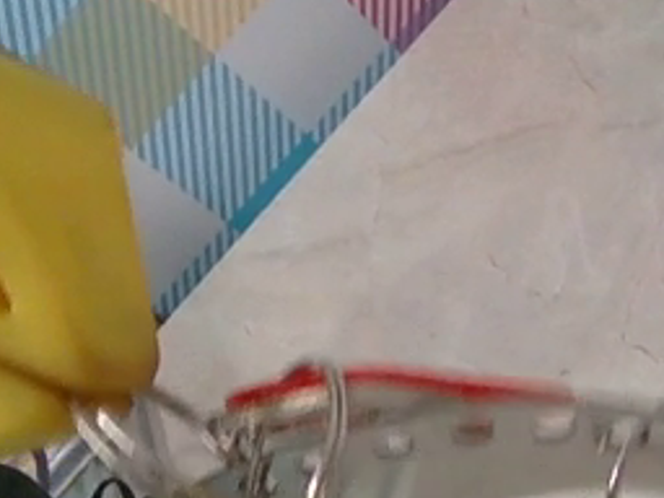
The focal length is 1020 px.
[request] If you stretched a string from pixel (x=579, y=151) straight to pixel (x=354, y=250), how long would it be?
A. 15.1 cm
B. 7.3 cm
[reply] A
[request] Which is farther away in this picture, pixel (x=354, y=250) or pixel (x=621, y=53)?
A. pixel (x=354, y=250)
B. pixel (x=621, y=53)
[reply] A
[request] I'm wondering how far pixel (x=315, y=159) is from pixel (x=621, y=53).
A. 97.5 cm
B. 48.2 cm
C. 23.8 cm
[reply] C
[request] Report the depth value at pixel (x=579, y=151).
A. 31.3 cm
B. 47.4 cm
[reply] B
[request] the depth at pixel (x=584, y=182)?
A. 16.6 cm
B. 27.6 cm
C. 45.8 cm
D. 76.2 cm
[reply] C
